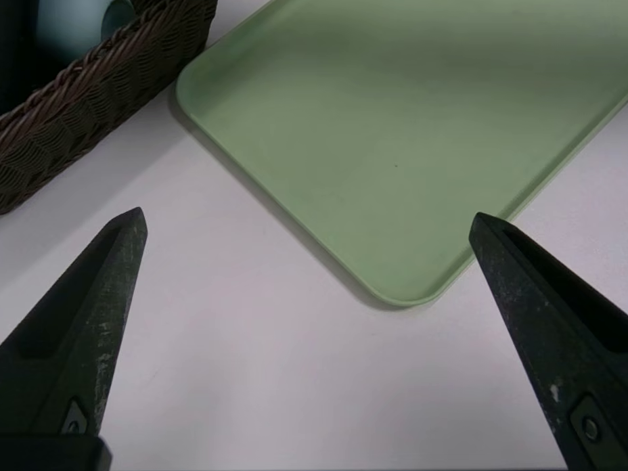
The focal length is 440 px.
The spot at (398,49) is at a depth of 37.7 cm.
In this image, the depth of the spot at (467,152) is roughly 34.6 cm.
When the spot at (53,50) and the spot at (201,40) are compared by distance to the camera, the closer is the spot at (53,50).
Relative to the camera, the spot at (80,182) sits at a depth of 33.1 cm.
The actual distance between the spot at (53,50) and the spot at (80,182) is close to 9.7 cm.
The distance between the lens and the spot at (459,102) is 36.1 cm.
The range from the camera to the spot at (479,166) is 34.3 cm.
